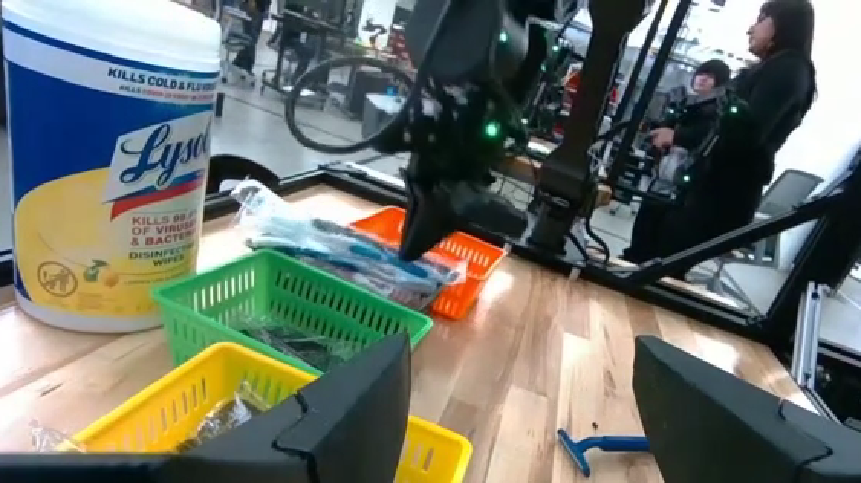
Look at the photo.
**Question:** Left or right of the gripper: the yellow tray at (153, 421)?
**Answer:** Left.

**Question:** Robot, how far are your fingertips from the green tray at (266, 285)? A rough figure will do.
**Answer:** 347 mm.

**Question:** what's the forward distance to the yellow tray at (153, 421) from the fingertips along the tool axis
A rough figure will do.
**Answer:** 102 mm.

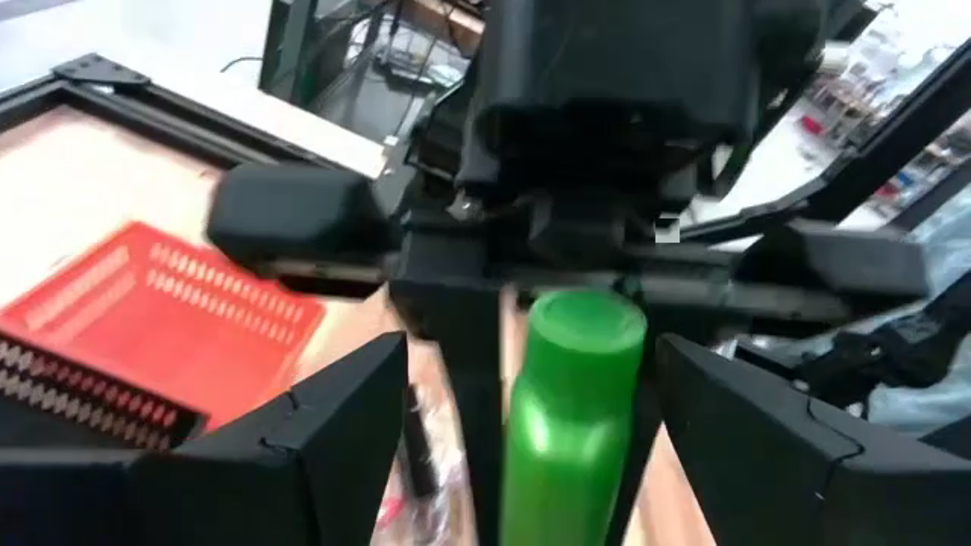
**Question:** Left or right of the gripper: the red basket at (190, 328)?
**Answer:** Left.

**Question:** Robot, how far are your fingertips from the green bottle? A rough figure will do.
**Answer:** 18 mm.

**Question:** what's the forward distance to the red basket at (190, 328) from the fingertips along the tool axis
A rough figure will do.
**Answer:** 240 mm.

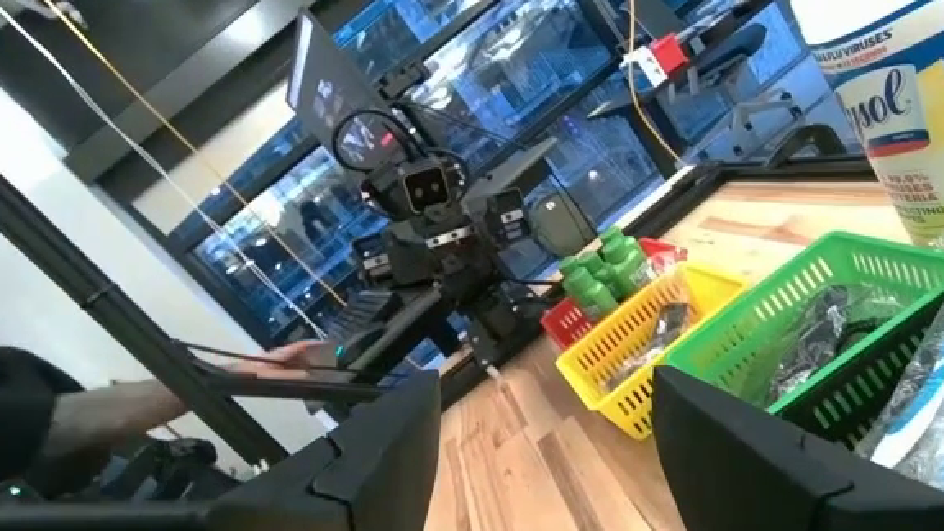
**Question:** Left or right of the gripper: the green tray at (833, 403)?
**Answer:** Right.

**Question:** what's the forward distance to the green tray from the fingertips along the tool axis
A rough figure will do.
**Answer:** 147 mm.

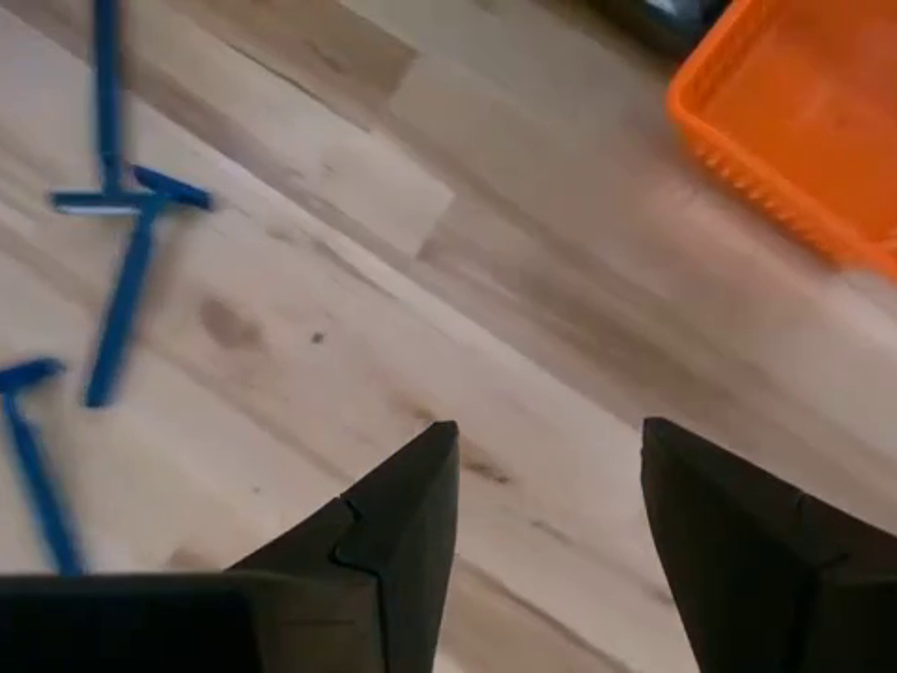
**Question:** Left or right of the gripper: the orange tray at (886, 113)?
**Answer:** Right.

**Question:** what's the forward distance to the orange tray from the fingertips along the tool axis
A rough figure will do.
**Answer:** 172 mm.

